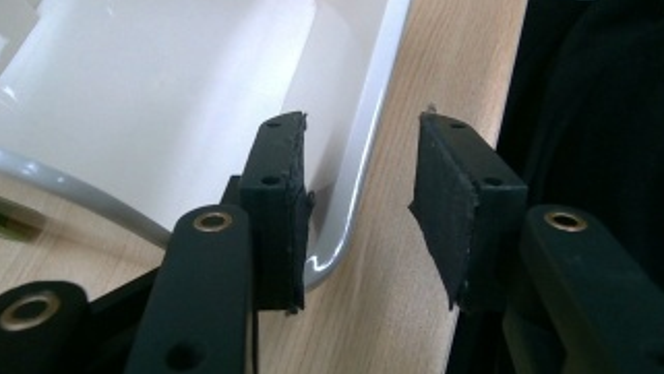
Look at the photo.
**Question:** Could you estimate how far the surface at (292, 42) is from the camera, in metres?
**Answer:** Estimated at 0.197 metres.

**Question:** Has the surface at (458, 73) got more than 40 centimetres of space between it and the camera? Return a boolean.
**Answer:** false

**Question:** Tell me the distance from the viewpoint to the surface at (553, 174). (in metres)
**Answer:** Somewhere near 0.202 metres.

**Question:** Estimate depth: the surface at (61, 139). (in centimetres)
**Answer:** Looks like 18.4 centimetres.

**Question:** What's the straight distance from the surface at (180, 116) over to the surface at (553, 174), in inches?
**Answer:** They're about 6.5 inches apart.

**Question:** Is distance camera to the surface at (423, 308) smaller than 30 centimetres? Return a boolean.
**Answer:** true

